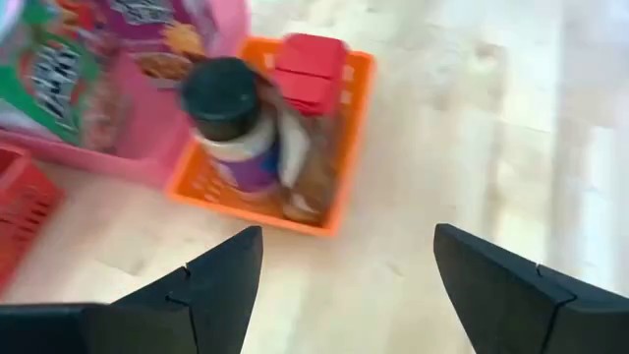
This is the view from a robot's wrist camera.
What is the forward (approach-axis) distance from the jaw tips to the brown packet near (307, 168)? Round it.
around 9 centimeters
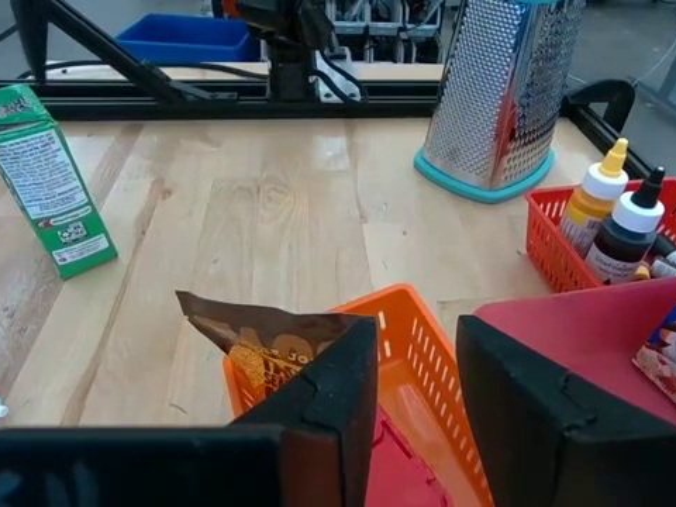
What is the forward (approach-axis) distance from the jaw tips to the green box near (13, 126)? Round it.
around 19 centimeters
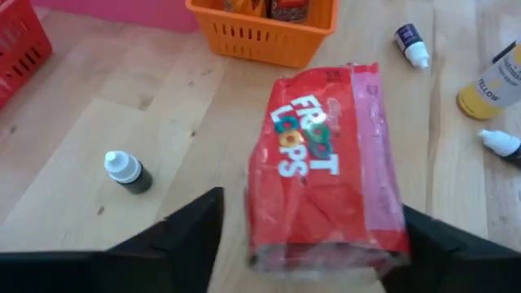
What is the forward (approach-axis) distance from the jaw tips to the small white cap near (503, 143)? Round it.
around 11 centimeters
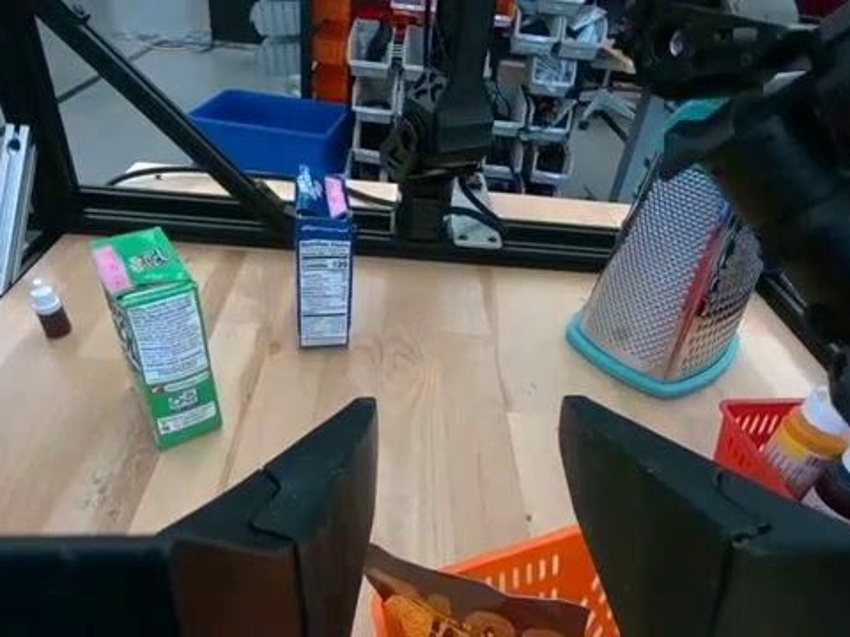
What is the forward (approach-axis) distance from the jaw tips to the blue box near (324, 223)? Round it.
around 30 centimeters
